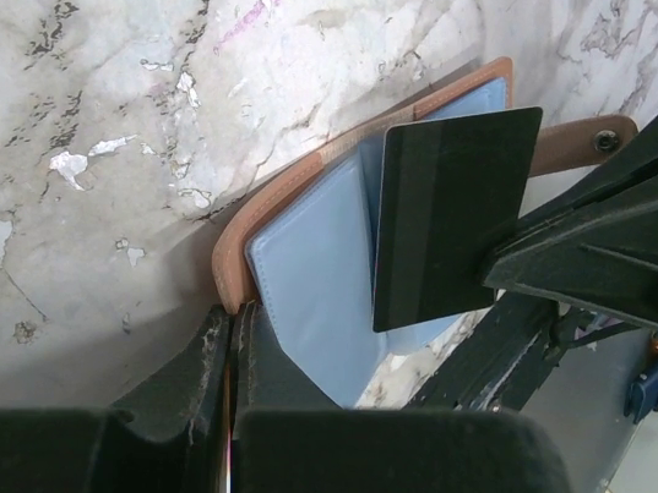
<question>Looking at this photo, is the spot at [64, 252] or the tan cover at [281, 195] farther from where the picture was taken?</question>
<answer>the tan cover at [281, 195]</answer>
<question>How far is the spot at [316, 160] from me, looking through this camera? In inches, please.</question>
<answer>6.5 inches</answer>
<question>camera to the spot at [651, 81] distance pls
In inches, please.</question>
<answer>17.0 inches</answer>
<question>In terms of distance from the camera, by what margin does the spot at [366, 224] exceed the spot at [259, 39]? In inches, please.</question>
<answer>1.8 inches</answer>
<question>What's the distance from my viewpoint to the spot at [645, 153]? In inches, please.</question>
<answer>8.1 inches</answer>
<question>How far would I have to move to get from the spot at [259, 39] to the spot at [645, 153] in a straight line? In inches, please.</question>
<answer>5.9 inches</answer>
